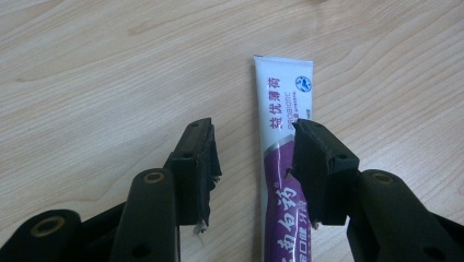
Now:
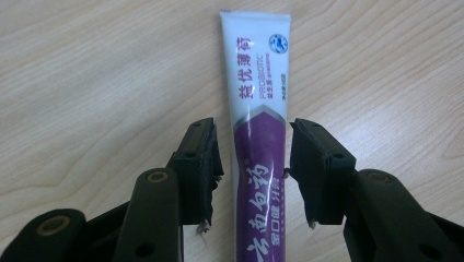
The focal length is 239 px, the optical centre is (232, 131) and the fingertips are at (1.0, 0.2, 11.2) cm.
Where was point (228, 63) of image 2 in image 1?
[260, 98]
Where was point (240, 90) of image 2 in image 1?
[271, 121]
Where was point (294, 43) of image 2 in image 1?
[316, 84]
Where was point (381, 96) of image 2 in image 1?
[395, 133]
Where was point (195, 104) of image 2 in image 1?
[228, 132]
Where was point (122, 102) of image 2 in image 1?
[163, 127]
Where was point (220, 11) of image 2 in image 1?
[253, 55]
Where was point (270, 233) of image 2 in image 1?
[299, 254]
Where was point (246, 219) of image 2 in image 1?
[275, 240]
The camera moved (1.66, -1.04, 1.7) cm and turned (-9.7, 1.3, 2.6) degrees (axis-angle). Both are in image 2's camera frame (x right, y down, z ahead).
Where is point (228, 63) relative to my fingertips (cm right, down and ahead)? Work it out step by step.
In image 1: (260, 98)
Lens distortion: small
Corrected for the turn = (260, 98) rotated by (9.7, -1.3, -2.6) degrees = (253, 54)
Shift in x = 253 - 228 = 25 px
Pixels from centre = 253 - 232 = 21 px
Depth = (focal length × move right - pixels from centre × move ahead) / shift = (239 × 1.66 - 21 × 1.7) / 25 = (396.74 - 35.7) / 25 = 361.04 / 25 = 14.4 cm
Right of the camera = (x - centre x) × depth / focal length = (228 - 232) × 14.4 / 239 = -0.2 cm
Down from the camera = (y - centre y) × depth / focal length = (63 - 131) × 14.4 / 239 = -4.1 cm
From the fingertips = (right, down, depth) - fingertips = (-0.2, -4.1, 14.4) - (1.0, 0.2, 11.2) = (-1.2, -4.3, 3.2) cm
Would closing now pinch that exact spot? no
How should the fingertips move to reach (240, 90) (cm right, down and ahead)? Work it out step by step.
In image 1: (271, 121)
Lens distortion: small
Corrected for the turn = (271, 121) rotated by (9.7, -1.3, -2.6) degrees = (265, 78)
Shift in x = 265 - 240 = 25 px
Pixels from centre = 265 - 232 = 33 px
Depth = (focal length × move right - pixels from centre × move ahead) / shift = (239 × 1.66 - 33 × 1.7) / 25 = (396.74 - 56.1) / 25 = 340.64 / 25 = 13.6 cm
Right of the camera = (x - centre x) × depth / focal length = (240 - 232) × 13.6 / 239 = 0.5 cm
Down from the camera = (y - centre y) × depth / focal length = (90 - 131) × 13.6 / 239 = -2.3 cm
From the fingertips = (right, down, depth) - fingertips = (0.5, -2.3, 13.6) - (1.0, 0.2, 11.2) = (-0.5, -2.5, 2.4) cm
Would closing now pinch that exact spot? no
